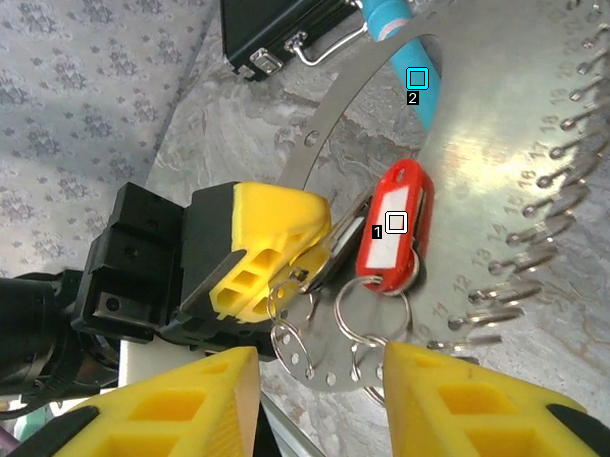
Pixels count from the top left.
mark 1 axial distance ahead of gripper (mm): 47
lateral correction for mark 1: right
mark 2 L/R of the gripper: right
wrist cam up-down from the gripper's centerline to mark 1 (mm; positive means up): 13
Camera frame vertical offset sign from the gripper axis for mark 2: up
